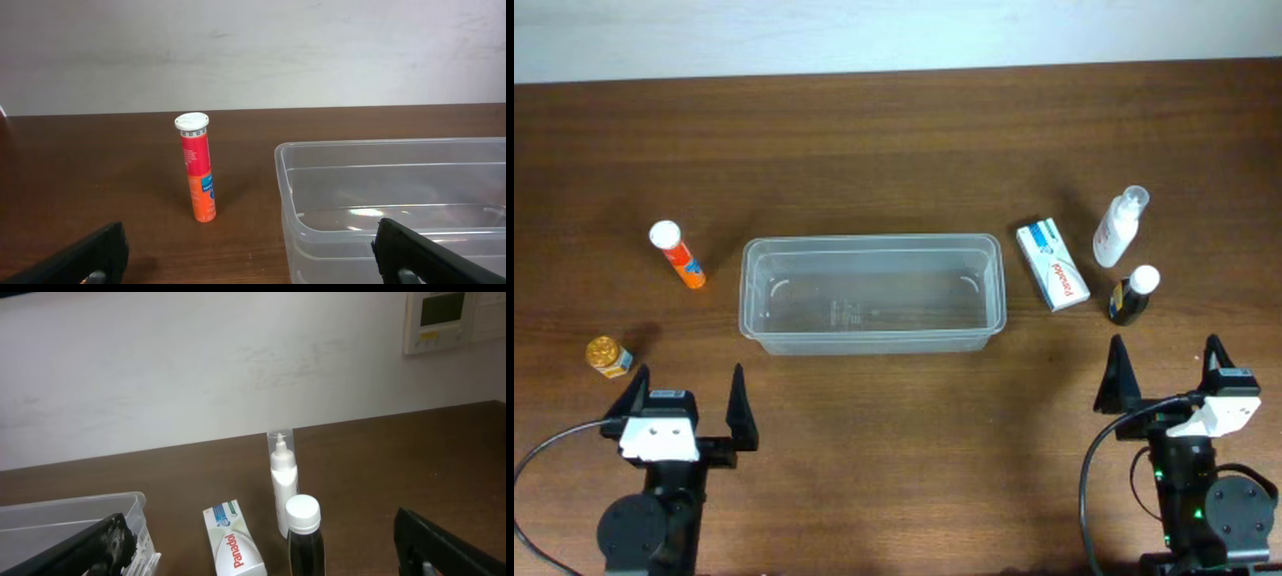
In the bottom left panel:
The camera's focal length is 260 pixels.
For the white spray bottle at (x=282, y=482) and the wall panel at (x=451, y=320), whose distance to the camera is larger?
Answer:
the wall panel
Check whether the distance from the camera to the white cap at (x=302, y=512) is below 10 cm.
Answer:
no
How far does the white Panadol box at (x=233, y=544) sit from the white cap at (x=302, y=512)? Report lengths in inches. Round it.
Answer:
roughly 5 in
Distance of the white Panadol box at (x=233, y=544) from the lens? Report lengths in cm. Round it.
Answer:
roughly 30 cm
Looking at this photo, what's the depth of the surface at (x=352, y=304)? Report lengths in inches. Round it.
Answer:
roughly 21 in
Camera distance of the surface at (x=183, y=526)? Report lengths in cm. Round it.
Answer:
roughly 38 cm
